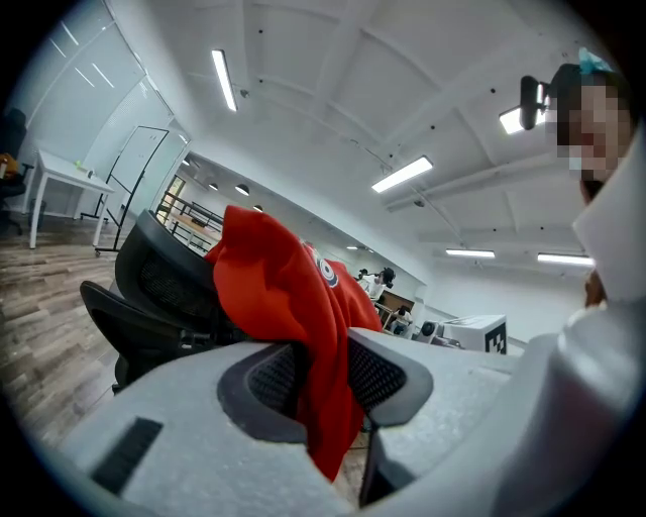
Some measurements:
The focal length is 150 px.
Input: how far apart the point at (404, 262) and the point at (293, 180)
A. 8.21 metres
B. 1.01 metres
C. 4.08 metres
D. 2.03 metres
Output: C. 4.08 metres
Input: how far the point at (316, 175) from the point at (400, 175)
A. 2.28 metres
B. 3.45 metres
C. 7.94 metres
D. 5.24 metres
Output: A. 2.28 metres
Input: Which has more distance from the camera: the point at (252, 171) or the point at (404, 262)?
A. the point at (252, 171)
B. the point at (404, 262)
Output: B. the point at (404, 262)
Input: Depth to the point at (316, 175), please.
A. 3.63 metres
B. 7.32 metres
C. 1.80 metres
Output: A. 3.63 metres
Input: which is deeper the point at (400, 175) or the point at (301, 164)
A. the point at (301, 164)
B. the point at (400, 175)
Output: A. the point at (301, 164)
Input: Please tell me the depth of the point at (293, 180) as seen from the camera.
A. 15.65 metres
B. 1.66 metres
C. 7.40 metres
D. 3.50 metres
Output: D. 3.50 metres
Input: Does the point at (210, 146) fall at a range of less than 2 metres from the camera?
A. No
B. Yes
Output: A. No
